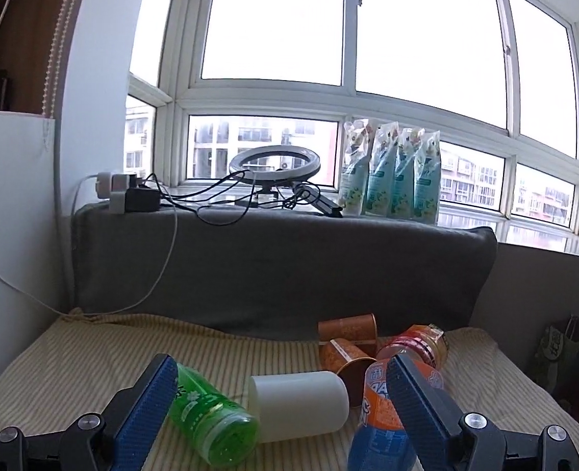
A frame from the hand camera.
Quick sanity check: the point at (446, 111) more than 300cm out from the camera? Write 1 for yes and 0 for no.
0

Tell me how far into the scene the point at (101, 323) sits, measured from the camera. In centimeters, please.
Depth: 48.4cm.

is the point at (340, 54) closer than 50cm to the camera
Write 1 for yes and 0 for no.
0

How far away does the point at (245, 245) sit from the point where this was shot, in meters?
It's 0.519m away.

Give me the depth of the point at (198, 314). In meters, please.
Roughly 0.526m from the viewpoint.

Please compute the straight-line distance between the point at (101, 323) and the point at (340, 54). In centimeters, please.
Roughly 129.3cm in a straight line.

